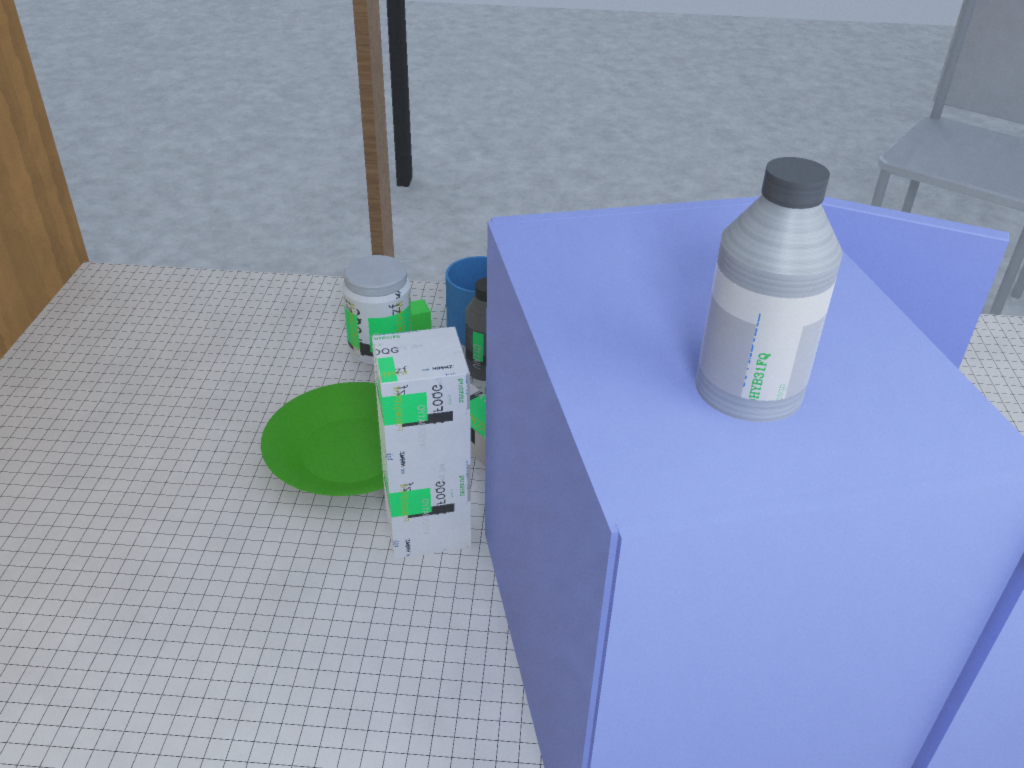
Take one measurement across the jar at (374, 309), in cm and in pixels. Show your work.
Actual size ≈ 7.2 cm
Edges: (345, 313), (410, 306)
Apparent size = √((410 − 345)² + (313 − 306)²) = 65 px
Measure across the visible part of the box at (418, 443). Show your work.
Actual size ≈ 7.3 cm
Edges: (381, 446), (469, 439)
Apparent size = √((469 − 381)² + (446 − 439)²) = 88 px
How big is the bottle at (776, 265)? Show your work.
Actual size ≈ 14.0 cm
Edges: (738, 418), (803, 158)
Apparent size = √((803 − 738)² + (418 − 158)²) = 268 px
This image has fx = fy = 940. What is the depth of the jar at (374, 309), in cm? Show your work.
Depth = focal length × actual size ÷ apparent size = 940 × 7.2 ÷ 65 = 104.1 cm
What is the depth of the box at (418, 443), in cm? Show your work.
Depth = focal length × actual size ÷ apparent size = 940 × 7.3 ÷ 88 = 78.0 cm
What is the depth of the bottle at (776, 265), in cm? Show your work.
Depth = focal length × actual size ÷ apparent size = 940 × 14.0 ÷ 268 = 49.1 cm
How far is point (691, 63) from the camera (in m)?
4.434
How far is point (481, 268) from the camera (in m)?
1.147
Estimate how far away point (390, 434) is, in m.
0.766
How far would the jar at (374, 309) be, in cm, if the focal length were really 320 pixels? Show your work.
Depth = focal length × actual size ÷ apparent size = 320 × 7.2 ÷ 65 = 35.4 cm
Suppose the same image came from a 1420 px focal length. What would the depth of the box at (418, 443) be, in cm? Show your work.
Depth = focal length × actual size ÷ apparent size = 1420 × 7.3 ÷ 88 = 117.8 cm
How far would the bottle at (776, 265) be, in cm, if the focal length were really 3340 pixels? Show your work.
Depth = focal length × actual size ÷ apparent size = 3340 × 14.0 ÷ 268 = 174.5 cm
